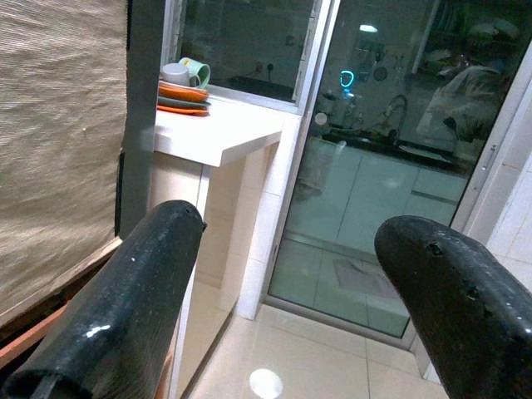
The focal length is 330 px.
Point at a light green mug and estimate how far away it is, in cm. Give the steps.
Pixel: (198, 70)
Edges: (190, 80), (197, 60)
Apparent size = √((197 − 190)² + (80 − 60)²) = 21 px
Actual size ≈ 6.2 cm
Distance from the camera = focal length × actual size ÷ apparent size = 330 × 6.2 ÷ 21 = 97.4 cm
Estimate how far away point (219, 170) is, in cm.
66.1
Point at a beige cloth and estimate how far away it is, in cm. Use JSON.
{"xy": [61, 47], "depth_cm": 30.0}
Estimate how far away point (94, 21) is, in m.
0.328
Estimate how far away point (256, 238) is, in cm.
111.1
